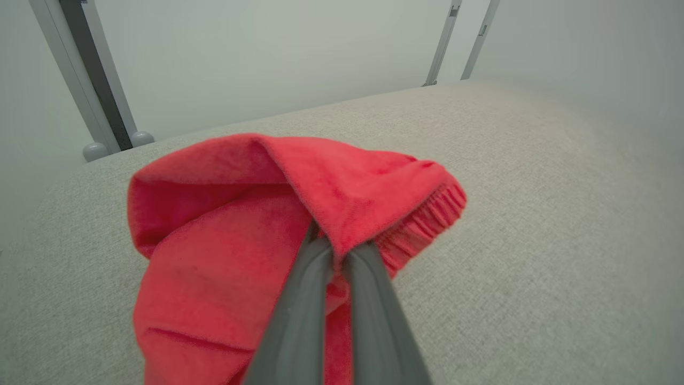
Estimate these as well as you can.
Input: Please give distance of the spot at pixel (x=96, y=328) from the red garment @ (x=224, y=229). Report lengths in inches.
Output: Approximately 4.9 inches
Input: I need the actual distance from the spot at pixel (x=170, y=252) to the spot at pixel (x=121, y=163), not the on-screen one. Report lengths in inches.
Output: Approximately 9.3 inches
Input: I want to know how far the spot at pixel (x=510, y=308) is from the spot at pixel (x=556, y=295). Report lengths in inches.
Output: Approximately 1.9 inches
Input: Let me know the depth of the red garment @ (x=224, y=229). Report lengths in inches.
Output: Approximately 4.3 inches
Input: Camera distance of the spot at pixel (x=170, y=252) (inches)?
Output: Approximately 4.4 inches
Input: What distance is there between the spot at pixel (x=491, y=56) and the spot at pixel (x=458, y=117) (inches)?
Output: Approximately 30.1 inches
